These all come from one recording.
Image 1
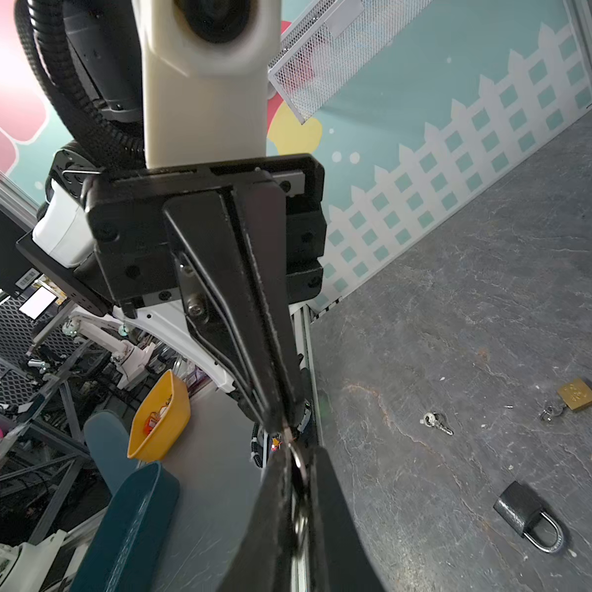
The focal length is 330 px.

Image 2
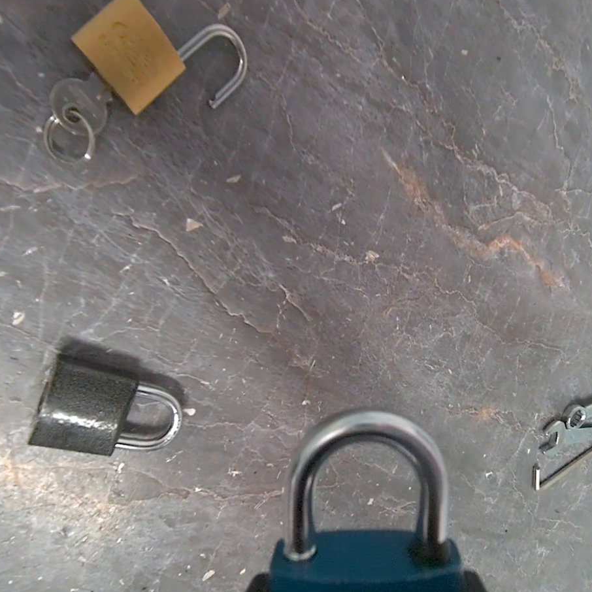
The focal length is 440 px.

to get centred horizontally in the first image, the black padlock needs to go left.
